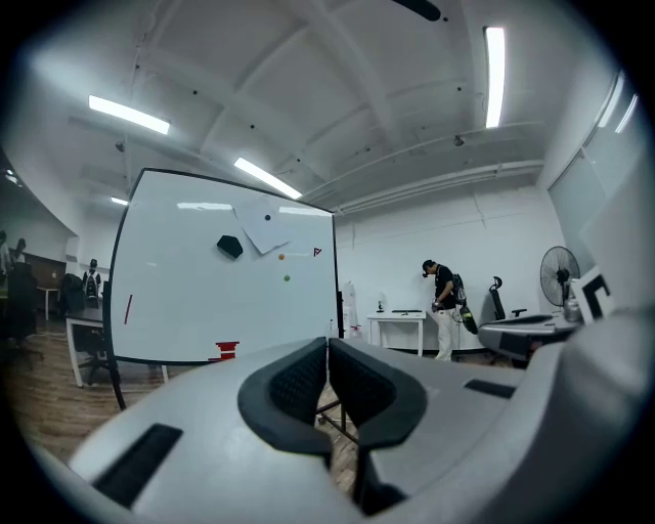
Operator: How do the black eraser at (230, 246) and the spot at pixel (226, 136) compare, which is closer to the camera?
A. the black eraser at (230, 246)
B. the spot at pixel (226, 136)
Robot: A. the black eraser at (230, 246)
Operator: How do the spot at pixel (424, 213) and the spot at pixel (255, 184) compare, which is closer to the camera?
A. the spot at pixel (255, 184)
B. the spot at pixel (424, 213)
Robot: B. the spot at pixel (424, 213)
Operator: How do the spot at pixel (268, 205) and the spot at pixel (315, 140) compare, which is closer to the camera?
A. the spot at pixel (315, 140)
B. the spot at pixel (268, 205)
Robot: B. the spot at pixel (268, 205)
